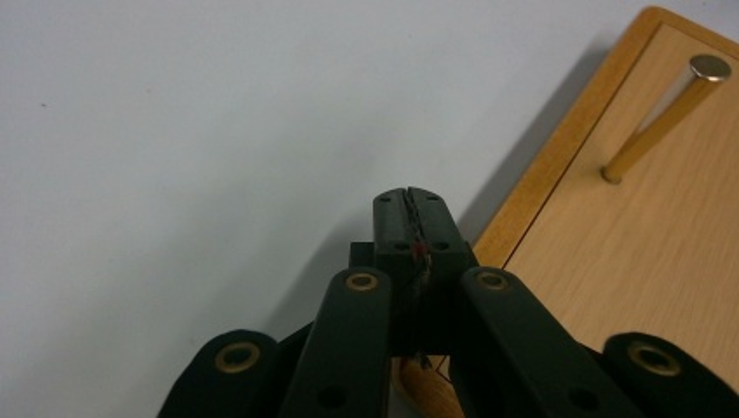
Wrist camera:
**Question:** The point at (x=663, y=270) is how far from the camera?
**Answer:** Approx. 113mm.

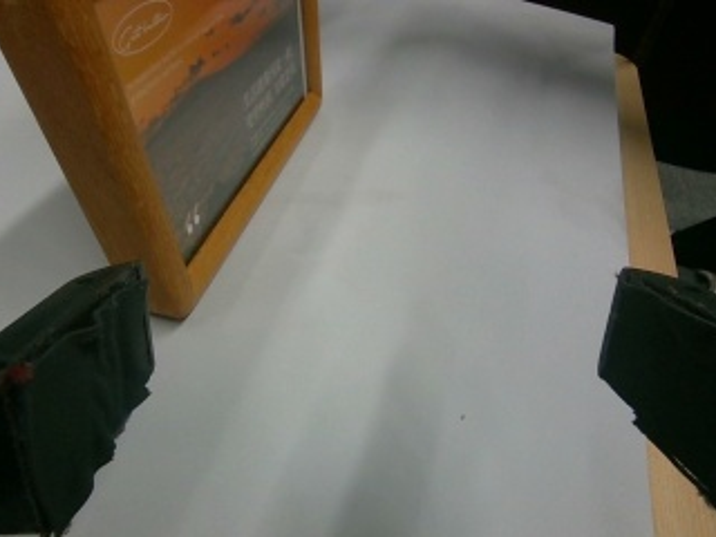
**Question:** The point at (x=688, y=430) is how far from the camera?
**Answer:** Approx. 75mm.

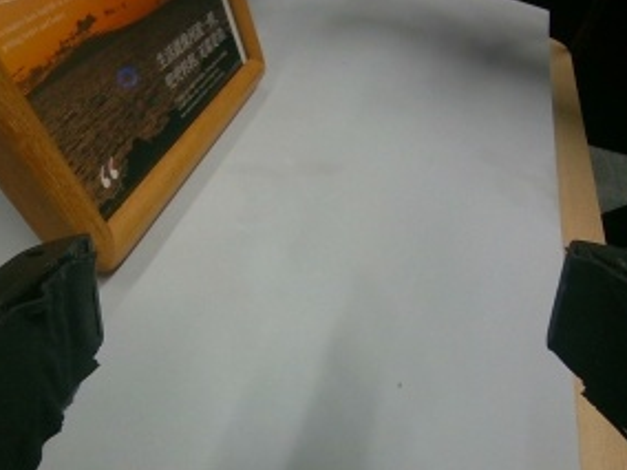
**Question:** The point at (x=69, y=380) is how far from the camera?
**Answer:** Approx. 73mm.

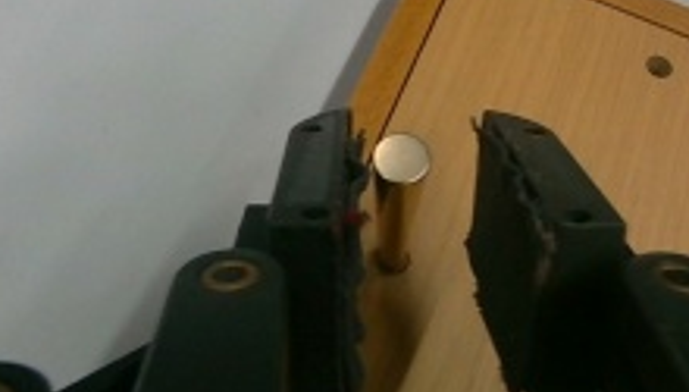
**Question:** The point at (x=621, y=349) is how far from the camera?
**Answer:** Approx. 72mm.

